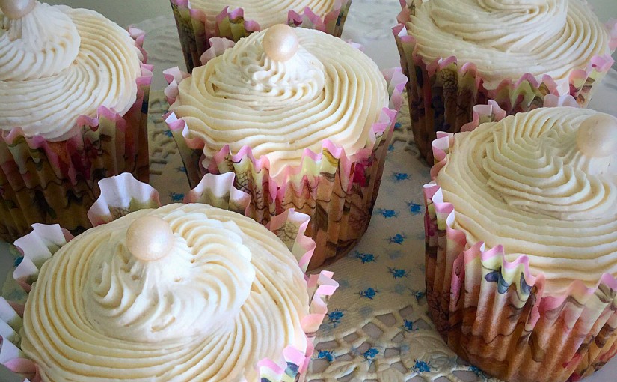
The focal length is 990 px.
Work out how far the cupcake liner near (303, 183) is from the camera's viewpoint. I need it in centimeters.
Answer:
28.7
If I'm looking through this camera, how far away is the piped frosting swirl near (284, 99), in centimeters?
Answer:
29.4
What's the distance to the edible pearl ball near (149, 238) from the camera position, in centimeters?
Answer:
23.7
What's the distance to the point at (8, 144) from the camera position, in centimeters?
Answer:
28.8
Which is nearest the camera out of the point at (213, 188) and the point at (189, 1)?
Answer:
point at (213, 188)
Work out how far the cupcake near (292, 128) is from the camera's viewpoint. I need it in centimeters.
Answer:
28.7
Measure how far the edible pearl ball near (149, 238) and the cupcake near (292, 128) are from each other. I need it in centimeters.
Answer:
6.7
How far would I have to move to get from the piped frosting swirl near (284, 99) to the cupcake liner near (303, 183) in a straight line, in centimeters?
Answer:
2.6
